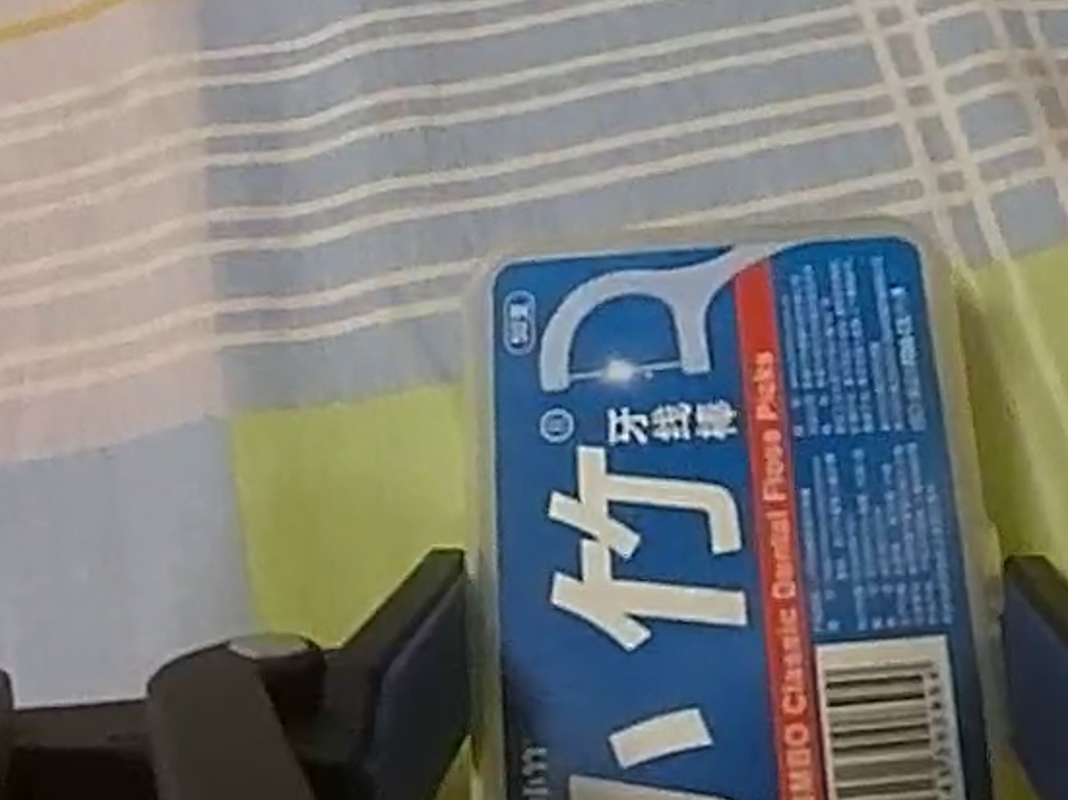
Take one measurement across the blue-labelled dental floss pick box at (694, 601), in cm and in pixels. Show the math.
True size: about 5.1 cm
Edge pixels: (473, 608), (982, 592)
Size in the image = sqrt((982 - 473)^2 + (608 - 592)^2) = 509 px
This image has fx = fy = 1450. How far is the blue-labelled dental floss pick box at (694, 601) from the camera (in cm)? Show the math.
Depth = focal length * true size / size in the image = 1450 * 5.1 / 509 = 14.5 cm
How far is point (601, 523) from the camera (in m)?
0.143
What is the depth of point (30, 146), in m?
0.204
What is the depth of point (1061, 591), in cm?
13.4
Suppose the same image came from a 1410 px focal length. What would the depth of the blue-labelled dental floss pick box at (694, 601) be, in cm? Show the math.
Depth = focal length * true size / size in the image = 1410 * 5.1 / 509 = 14.1 cm
